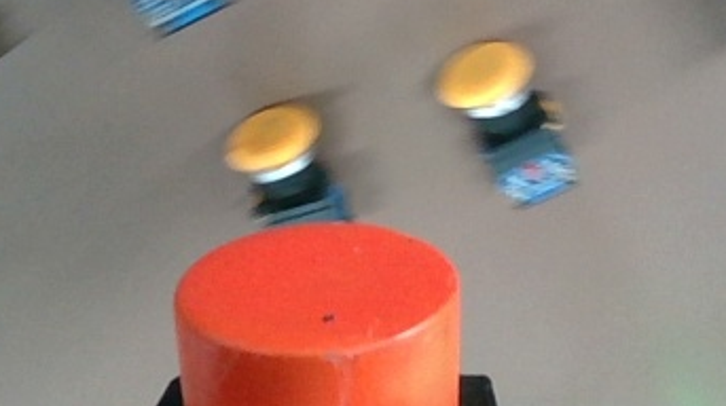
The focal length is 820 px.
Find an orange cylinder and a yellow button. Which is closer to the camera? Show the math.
Orange cylinder: at (318, 328), depth ≈ 11.6 cm
Yellow button: at (492, 70), depth ≈ 35.7 cm
Comparison: 11.6 < 35.7
Closer to the camera: orange cylinder
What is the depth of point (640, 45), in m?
0.387
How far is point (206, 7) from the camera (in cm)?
32.4
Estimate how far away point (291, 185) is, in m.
0.373
